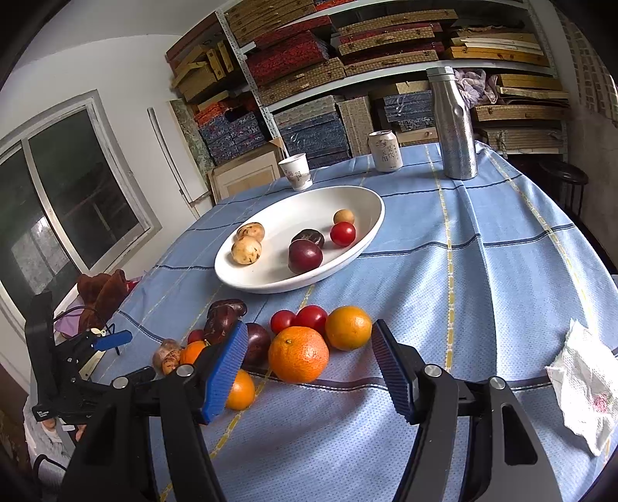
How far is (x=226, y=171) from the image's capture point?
4.977ft

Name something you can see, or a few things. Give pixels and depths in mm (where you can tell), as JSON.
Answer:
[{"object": "white dish", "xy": [371, 228]}, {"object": "big orange", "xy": [298, 353], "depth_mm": 162}]

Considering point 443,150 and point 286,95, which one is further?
point 286,95

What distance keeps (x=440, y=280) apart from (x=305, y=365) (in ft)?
0.487

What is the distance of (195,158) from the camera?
1.526 meters

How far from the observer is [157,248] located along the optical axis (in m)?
1.301

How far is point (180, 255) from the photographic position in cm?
53.0

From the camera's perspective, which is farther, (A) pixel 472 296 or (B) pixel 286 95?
(B) pixel 286 95

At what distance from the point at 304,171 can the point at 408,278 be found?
0.432 metres

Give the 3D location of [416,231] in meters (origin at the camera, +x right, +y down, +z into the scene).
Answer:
(0.136, -0.041, 0.282)

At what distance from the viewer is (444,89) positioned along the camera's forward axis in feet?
0.886

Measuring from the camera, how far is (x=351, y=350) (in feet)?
0.589

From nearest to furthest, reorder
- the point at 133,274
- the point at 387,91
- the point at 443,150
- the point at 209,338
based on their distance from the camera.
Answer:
the point at 209,338
the point at 443,150
the point at 387,91
the point at 133,274

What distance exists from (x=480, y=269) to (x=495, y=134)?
1.237 m

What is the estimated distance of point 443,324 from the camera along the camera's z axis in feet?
0.557

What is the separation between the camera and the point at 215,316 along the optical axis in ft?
0.697

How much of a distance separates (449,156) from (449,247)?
231mm

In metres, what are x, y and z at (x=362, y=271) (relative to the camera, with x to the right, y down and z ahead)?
(0.058, 0.009, 0.262)
